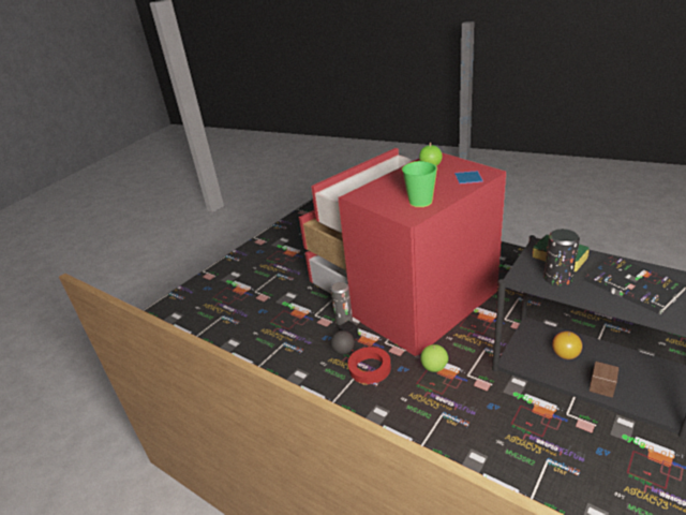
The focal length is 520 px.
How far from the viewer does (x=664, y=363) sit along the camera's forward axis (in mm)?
1312

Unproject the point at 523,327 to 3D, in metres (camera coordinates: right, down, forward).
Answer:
(0.525, 0.204, 1.484)

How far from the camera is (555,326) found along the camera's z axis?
1472 millimetres

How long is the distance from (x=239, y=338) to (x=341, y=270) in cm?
42.2

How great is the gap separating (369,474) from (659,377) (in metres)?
0.796

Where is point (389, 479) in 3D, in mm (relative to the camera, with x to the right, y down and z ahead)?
(91, 430, 1012)

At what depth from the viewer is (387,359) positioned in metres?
1.424

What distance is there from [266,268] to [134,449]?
875 millimetres

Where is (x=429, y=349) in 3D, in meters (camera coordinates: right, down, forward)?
(0.231, 0.244, 1.381)

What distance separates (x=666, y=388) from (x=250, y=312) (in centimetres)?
120.1

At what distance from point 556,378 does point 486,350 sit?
0.674 feet

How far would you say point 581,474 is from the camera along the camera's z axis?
109.9cm

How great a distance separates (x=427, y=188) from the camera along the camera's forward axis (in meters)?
1.281

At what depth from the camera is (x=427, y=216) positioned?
1271 millimetres

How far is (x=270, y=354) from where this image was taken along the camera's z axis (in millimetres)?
1530

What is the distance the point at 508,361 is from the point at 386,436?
0.567 metres

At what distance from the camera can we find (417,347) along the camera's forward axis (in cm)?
144.4

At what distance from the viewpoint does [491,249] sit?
5.028 feet
